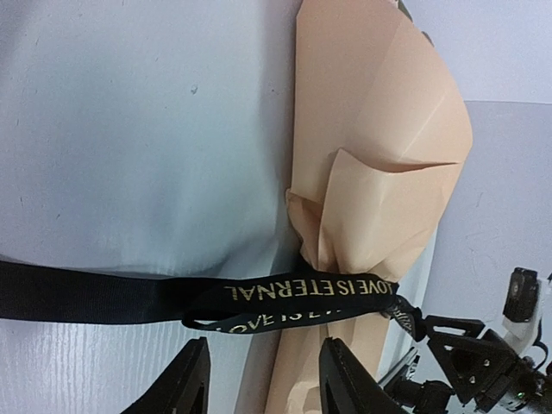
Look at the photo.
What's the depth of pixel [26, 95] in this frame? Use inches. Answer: 3.2in
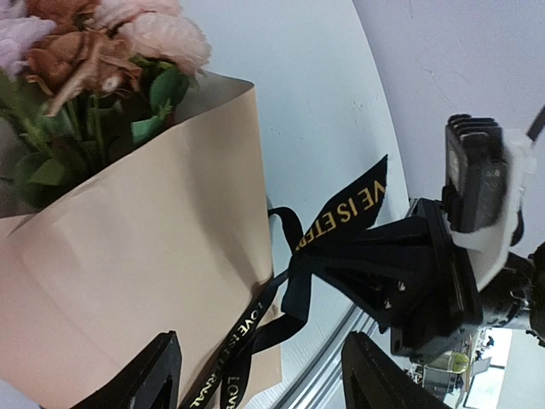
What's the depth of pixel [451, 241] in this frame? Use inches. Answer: 5.9in
